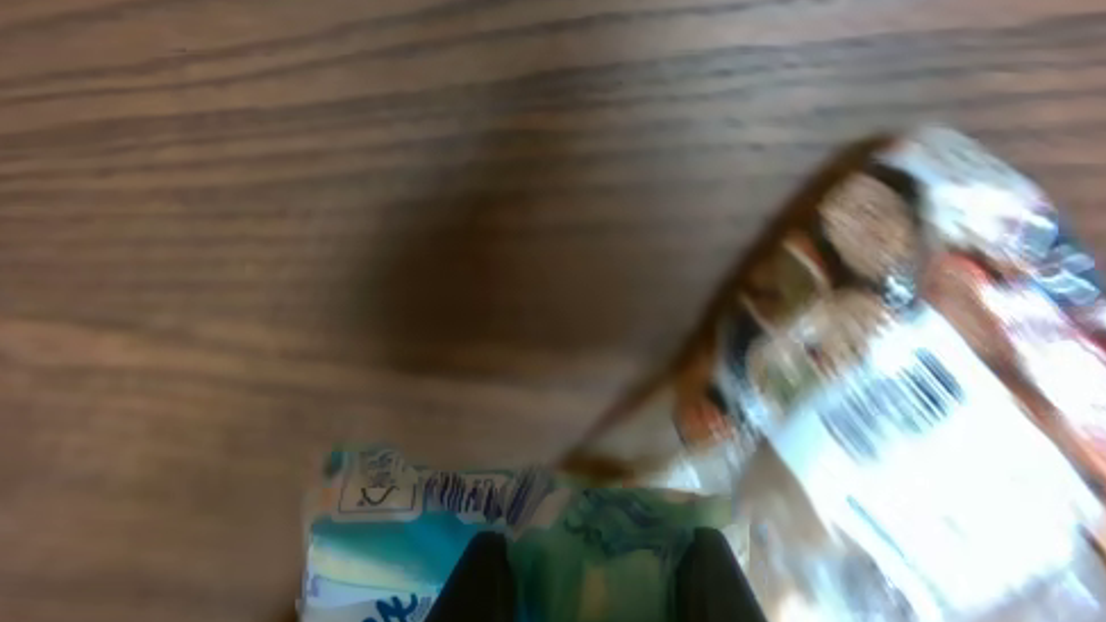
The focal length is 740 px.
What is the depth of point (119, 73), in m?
0.161
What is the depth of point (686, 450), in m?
0.150
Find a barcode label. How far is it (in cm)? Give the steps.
Location: (895, 402)
Opposite edges: (831, 434), (951, 374)
Apparent size = √((951 - 831)² + (434 - 374)²) = 134 px
Actual size ≈ 2.4 cm
Distance from the camera = focal length · actual size / apparent size = 740 · 2.4 / 134 = 13.3 cm
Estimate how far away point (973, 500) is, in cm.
13.9
